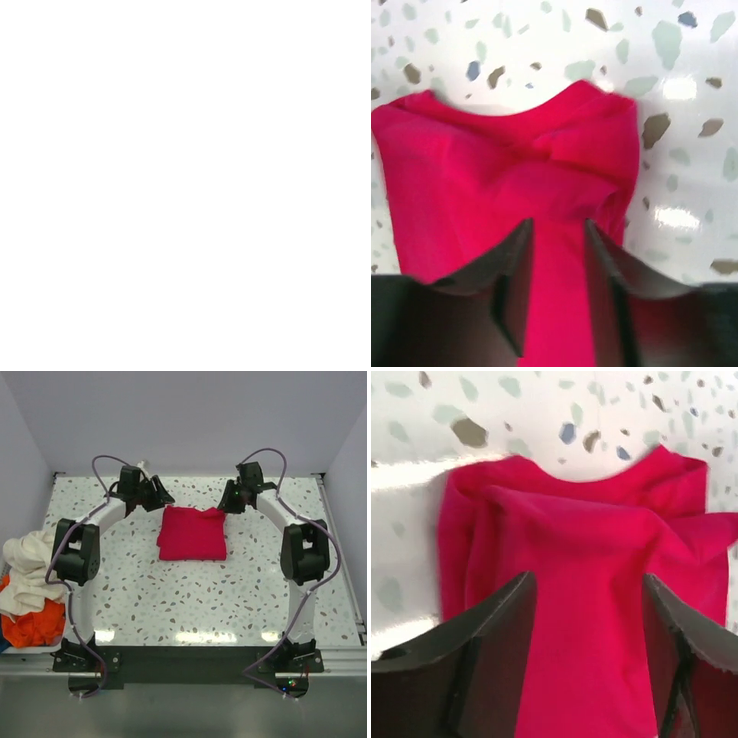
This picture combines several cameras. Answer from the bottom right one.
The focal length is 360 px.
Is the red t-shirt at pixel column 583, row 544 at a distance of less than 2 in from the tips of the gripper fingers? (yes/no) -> no
